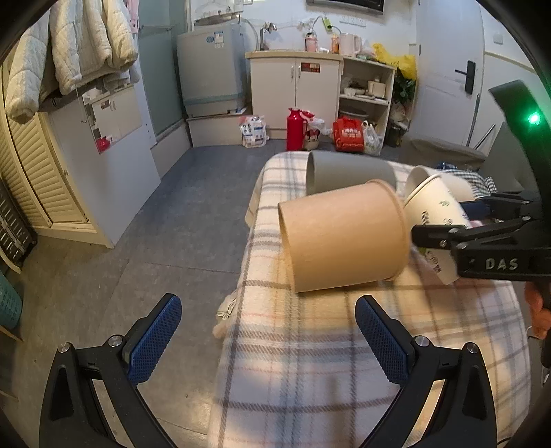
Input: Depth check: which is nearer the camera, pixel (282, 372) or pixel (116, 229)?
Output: Pixel (282, 372).
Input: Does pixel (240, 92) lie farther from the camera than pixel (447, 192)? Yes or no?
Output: Yes.
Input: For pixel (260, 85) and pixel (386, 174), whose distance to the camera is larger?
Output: Pixel (260, 85).
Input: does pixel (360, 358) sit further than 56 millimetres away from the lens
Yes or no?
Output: Yes.
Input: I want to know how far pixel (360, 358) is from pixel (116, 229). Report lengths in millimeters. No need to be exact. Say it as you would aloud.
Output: One thousand one hundred ninety-two millimetres.
